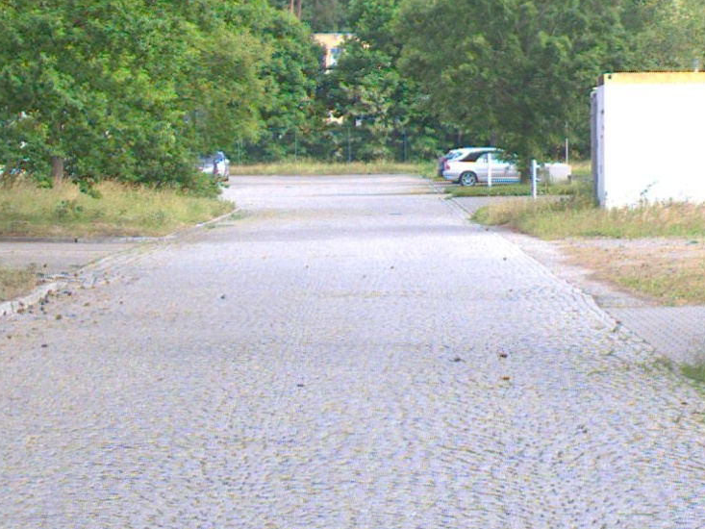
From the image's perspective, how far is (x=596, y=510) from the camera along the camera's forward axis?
1451 centimetres

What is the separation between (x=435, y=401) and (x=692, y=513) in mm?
6150

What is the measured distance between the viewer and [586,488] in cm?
1557

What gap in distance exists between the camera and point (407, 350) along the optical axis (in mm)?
25581

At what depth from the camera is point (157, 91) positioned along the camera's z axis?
6272 centimetres

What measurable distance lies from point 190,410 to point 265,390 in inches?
61.5

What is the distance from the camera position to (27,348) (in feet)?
87.7

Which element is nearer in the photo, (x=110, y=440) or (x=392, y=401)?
(x=110, y=440)

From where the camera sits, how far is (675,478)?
16191 mm

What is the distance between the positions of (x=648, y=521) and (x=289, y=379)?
28.2 feet

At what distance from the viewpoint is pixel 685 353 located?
1005 inches

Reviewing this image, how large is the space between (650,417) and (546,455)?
8.86 ft

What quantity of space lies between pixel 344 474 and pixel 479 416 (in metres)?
3.55

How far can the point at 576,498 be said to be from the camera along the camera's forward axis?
14945 millimetres

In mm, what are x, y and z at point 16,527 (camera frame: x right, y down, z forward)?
(-1397, 1089, 13773)

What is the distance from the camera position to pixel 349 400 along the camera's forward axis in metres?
20.5

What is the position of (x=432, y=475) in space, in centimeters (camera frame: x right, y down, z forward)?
(39, 101, 1593)

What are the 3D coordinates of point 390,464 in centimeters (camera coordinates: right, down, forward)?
(19, 99, 1654)

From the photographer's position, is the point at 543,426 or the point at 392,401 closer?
the point at 543,426

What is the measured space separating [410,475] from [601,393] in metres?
5.59
